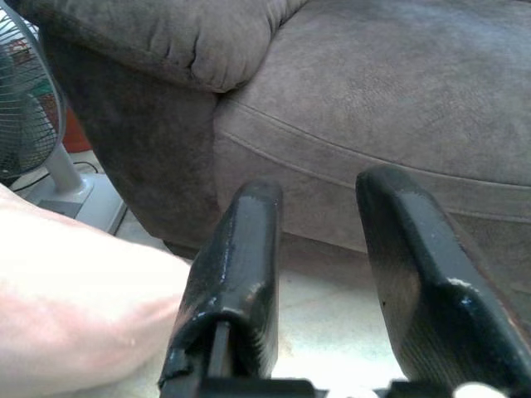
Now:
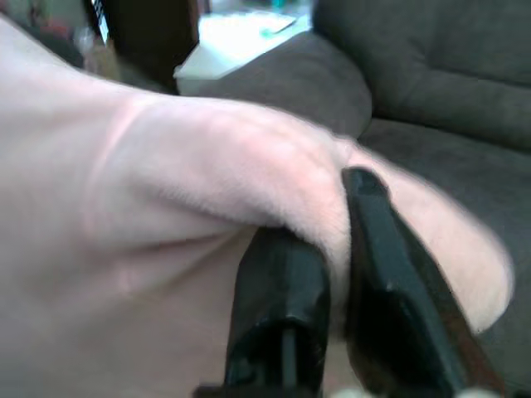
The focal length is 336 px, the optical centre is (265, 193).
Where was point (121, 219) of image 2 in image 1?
out of view
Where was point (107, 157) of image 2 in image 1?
out of view
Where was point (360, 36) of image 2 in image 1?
out of view
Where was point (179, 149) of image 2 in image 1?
out of view
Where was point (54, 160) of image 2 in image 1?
out of view
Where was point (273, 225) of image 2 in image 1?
moved
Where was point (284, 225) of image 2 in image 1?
moved
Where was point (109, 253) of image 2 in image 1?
out of view
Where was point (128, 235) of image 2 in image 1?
out of view
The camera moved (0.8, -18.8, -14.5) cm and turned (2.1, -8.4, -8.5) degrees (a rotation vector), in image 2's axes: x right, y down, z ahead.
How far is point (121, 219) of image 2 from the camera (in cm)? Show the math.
Same point in image 1: out of view, so can't triangulate
Estimated depth ≈ 8.1 cm
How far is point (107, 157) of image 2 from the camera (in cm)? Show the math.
Same point in image 1: out of view, so can't triangulate
Estimated depth ≈ 8.9 cm
